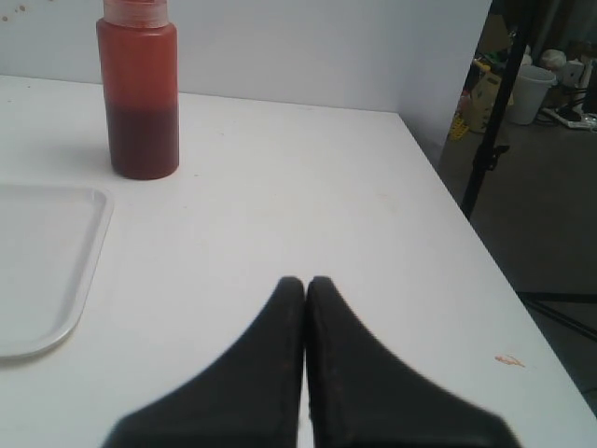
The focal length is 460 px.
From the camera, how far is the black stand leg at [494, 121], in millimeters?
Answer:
811 mm
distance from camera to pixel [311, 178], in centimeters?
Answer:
52.6 cm
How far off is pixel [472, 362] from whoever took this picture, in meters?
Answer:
0.336 m
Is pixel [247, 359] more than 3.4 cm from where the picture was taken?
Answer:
Yes
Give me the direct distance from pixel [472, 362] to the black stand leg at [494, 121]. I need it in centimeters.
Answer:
58.4 cm
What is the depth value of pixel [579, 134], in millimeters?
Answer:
3081 mm
